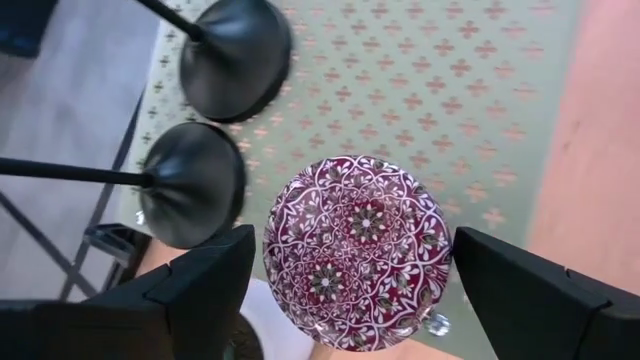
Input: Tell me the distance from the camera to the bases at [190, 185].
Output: Approximately 6.0 inches
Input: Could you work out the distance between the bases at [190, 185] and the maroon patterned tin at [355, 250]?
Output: Approximately 3.5 inches
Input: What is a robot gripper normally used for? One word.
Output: Grasping
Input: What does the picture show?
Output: A round, ornately patterned maroon and white object sits between dark gripper fingers, near two black cone-shaped bases and a pale green surface with small crosses.
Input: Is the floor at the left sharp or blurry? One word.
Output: Blurry
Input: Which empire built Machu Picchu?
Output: The Inca Empire
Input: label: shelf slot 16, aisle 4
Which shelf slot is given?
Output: The shelf slot is 16.
